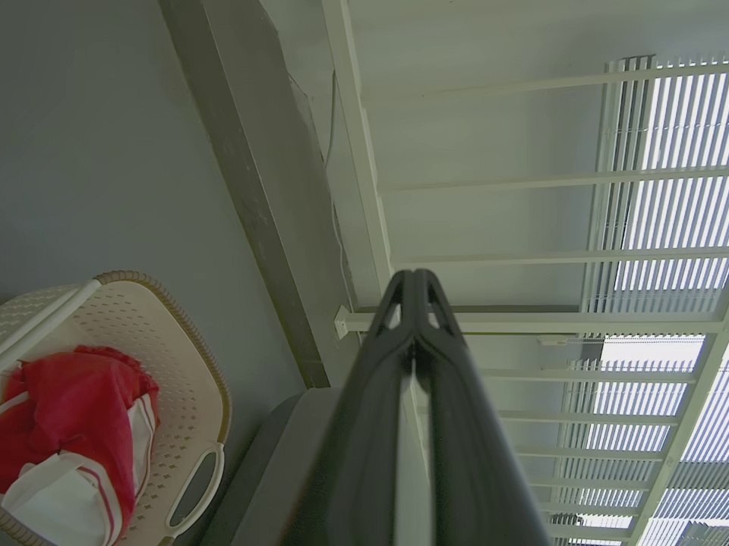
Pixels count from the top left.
what depth is the basket near (x=165, y=341) at
(Unit: inches) Number only.

19.0

What distance is the surface at (x=348, y=194) from the camera at? (Unit: inches) Number only.

42.8

Work out whether the surface at (x=82, y=287) or the surface at (x=642, y=415) is the more distant one.

surface at (x=642, y=415)

Which of the two, the surface at (x=634, y=209) or the surface at (x=348, y=224), is further from the camera?

surface at (x=348, y=224)

Tell which is farther away: the surface at (x=303, y=118) or the surface at (x=582, y=396).

surface at (x=582, y=396)

